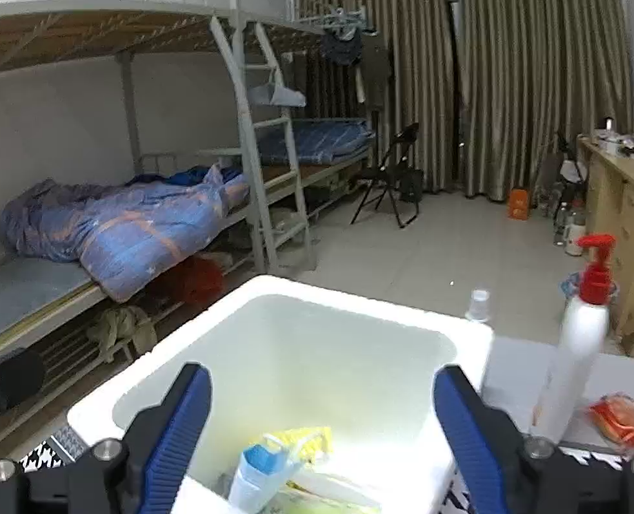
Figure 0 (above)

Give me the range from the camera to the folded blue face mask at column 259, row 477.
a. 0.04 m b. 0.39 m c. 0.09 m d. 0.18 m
d.
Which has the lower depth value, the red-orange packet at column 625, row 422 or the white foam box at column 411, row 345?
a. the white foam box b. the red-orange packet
a.
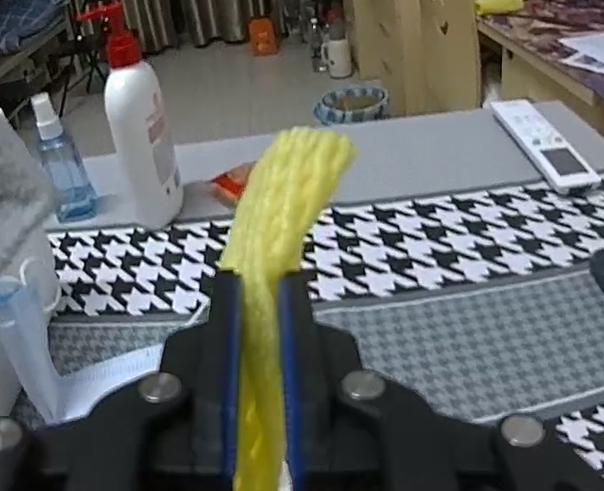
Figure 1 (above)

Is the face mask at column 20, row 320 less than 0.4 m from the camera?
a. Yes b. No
a.
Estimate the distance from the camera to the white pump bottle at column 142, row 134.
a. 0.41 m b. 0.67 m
a.
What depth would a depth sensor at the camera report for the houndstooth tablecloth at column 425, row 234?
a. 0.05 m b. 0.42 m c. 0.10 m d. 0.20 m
b.
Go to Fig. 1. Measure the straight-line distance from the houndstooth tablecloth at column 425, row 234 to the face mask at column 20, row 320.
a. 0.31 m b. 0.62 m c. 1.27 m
a.
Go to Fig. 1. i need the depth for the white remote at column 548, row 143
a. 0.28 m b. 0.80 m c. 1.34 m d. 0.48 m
d.
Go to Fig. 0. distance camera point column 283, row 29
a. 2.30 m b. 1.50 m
a.
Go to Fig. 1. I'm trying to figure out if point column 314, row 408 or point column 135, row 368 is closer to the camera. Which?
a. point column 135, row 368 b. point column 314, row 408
b.
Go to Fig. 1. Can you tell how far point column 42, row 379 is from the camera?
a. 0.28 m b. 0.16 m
a.
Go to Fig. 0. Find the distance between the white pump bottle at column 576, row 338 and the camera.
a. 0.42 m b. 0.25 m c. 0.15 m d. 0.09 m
b.
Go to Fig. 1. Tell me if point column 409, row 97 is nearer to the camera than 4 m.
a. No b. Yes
b.
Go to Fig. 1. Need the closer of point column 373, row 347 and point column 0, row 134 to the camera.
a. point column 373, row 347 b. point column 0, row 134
b.
